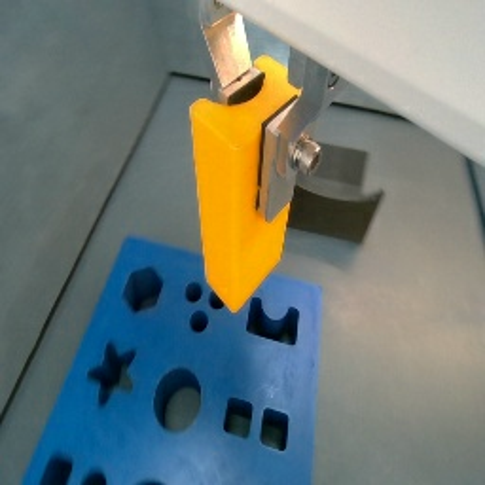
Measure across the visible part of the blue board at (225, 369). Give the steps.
Real span ~ 23.1 cm
Endpoints: (74, 361), (316, 375)
Apparent span = sqrt((316 - 74)**2 + (375 - 361)**2) = 242 px
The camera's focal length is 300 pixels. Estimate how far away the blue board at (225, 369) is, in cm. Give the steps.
Distance = focal length * real span / apparent span = 300 * 23.1 / 242 = 28.6 cm
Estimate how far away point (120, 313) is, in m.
0.304
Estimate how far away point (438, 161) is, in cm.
47.8
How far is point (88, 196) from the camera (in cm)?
40.3
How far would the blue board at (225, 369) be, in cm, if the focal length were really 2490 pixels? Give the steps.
Distance = focal length * real span / apparent span = 2490 * 23.1 / 242 = 237.7 cm
